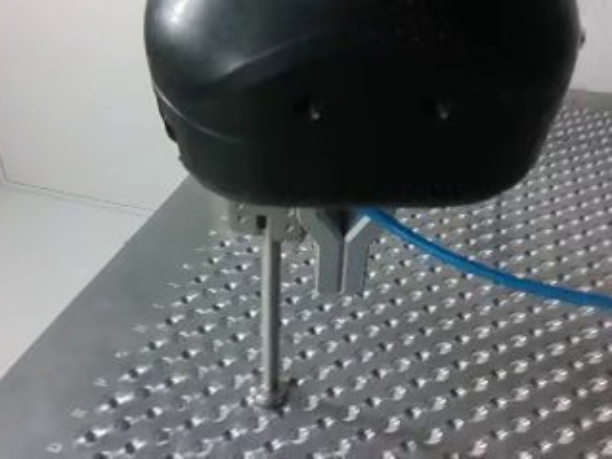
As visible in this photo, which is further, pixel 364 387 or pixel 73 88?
pixel 73 88

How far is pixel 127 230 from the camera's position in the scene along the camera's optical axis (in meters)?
1.59

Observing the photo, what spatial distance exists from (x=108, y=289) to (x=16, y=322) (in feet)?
3.58

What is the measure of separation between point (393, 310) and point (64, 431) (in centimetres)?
18.8

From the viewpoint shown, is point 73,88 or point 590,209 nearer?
point 590,209

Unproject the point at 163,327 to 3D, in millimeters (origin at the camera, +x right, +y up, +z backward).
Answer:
(-81, -56, -326)

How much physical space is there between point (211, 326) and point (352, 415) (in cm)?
9.7

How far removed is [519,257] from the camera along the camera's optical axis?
39.9 cm

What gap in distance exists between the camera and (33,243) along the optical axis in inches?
59.50

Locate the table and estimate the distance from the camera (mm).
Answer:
(503,381), 305 mm

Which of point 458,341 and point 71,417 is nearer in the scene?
point 71,417

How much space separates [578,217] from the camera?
1.458 feet

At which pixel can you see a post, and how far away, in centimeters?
(268, 306), 25.3 centimeters

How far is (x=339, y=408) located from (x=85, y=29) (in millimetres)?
1312

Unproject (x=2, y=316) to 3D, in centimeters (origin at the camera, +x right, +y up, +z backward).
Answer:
(-68.4, -19.7, -130.0)

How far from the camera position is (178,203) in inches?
17.01

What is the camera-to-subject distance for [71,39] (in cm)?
137.9

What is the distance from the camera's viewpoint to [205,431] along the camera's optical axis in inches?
10.67

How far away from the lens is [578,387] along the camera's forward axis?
0.31m
